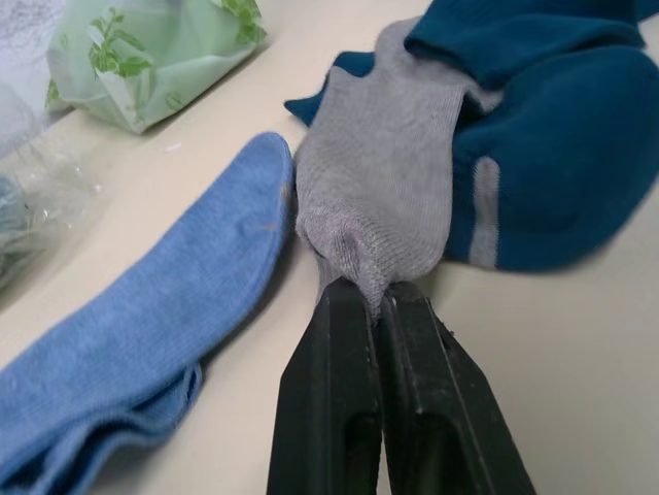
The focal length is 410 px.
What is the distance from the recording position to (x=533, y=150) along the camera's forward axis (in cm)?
11.6

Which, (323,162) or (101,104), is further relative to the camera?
(101,104)

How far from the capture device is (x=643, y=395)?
0.297ft

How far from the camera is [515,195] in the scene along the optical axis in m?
0.118

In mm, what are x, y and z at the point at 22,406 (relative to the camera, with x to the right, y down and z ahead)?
(-107, 57, 141)

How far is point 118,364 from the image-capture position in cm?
14.7

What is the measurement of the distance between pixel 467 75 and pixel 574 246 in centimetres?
10.3

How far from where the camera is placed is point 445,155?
0.446 ft

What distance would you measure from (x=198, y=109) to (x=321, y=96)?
0.137 m

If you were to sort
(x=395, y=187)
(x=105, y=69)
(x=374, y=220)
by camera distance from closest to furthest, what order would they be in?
1. (x=374, y=220)
2. (x=395, y=187)
3. (x=105, y=69)

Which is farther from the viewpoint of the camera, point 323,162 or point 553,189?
point 323,162

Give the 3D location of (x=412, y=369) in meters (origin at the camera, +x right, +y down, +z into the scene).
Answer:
(0.013, 0.019, 0.062)

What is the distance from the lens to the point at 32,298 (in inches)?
9.05

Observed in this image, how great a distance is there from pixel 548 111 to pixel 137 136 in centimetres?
31.9

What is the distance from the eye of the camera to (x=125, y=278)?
17.8 centimetres

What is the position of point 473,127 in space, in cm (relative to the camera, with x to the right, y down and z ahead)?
(5.1, -4.1, 14.2)

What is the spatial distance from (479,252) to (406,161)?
0.133 feet

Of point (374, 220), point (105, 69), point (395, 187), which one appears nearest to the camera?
point (374, 220)

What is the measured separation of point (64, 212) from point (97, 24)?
153 mm

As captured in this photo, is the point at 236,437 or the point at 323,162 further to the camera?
the point at 323,162

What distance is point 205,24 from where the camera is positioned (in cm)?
32.5

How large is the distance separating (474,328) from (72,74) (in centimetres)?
38.6

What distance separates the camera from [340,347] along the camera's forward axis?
65 millimetres
